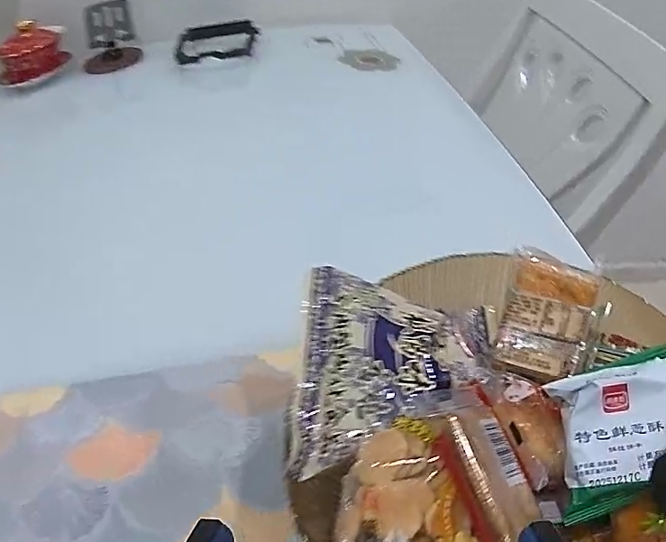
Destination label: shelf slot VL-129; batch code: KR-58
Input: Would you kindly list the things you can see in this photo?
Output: There are several packaged snacks in a round container, a red lidded cup, a dark slotted object on a round base, a black frame-like object, a patterned mat and a white chair.
Input: What's the camera's distance to the black holder at column 217, row 44? (in inches) Answer in a sentence.
Output: Along the camera's viewing axis, the black holder at column 217, row 44 is 28.5 inches out.
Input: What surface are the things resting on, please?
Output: They are on a glossy white table that is partly covered by a colorful patterned mat.
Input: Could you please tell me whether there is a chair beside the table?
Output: Yes, there is.
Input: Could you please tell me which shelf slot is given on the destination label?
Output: VL-129
Input: how far is it the red lidded cup at column 31, row 51 to the scale-patterned mat at column 17, row 525
(in inches) Answer in a sentence.
Output: The segment joining the red lidded cup at column 31, row 51 and the scale-patterned mat at column 17, row 525 has a length of 25.0 inches.
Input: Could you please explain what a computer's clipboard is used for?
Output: It temporarily holds copied or cut content so that it can be pasted elsewhere.
